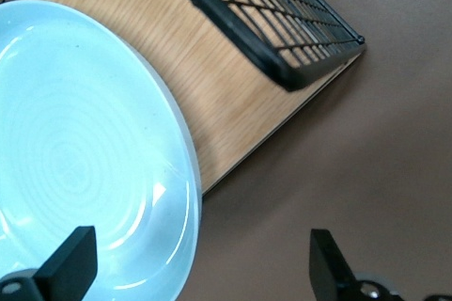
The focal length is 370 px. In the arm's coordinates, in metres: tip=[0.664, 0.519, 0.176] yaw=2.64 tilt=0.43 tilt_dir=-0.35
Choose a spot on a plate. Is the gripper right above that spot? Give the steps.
Plate: at (62, 132)
Where the gripper would land: (299, 138)
Error right in the picture ≈ -0.100 m
Error up in the picture ≈ 0.036 m
Picture right, in the arm's axes = (cos(yaw), sin(yaw)) = (cos(2.64), sin(2.64)) = (-0.877, 0.481)
Picture up, in the arm's axes = (-sin(yaw), cos(yaw)) = (-0.481, -0.877)
Move = error right · picture right + error up · picture up = -0.100 · (-0.877, 0.481) + 0.036 · (-0.481, -0.877) = (0.070, -0.080) m
Goal = tip + move = (0.664, 0.519) + (0.070, -0.080) = (0.734, 0.439) m
Distance to move = √(0.070² + (-0.080)²) = 0.106 m
Lined up (within 0.02 m)? 0.106 ≥ 0.02, so no
